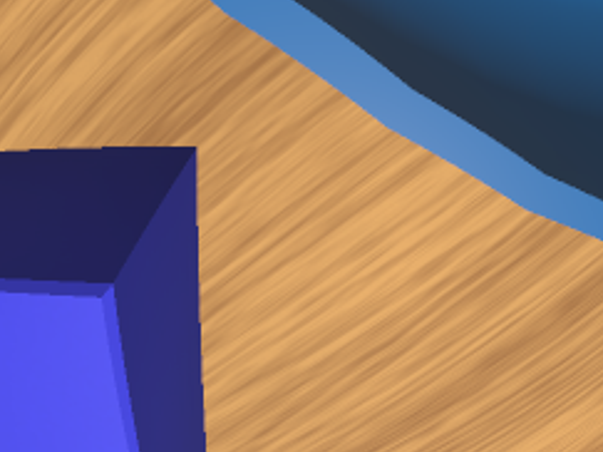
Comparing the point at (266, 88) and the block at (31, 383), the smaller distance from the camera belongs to the block at (31, 383).
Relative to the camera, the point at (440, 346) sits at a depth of 9.6 centimeters.
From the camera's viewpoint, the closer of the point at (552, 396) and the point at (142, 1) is the point at (142, 1).
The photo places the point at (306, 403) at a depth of 9.9 centimeters.
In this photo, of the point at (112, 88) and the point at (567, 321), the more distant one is the point at (567, 321).
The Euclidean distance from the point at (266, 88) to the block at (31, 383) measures 5.6 centimeters.
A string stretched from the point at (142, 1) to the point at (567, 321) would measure 10.5 centimeters.
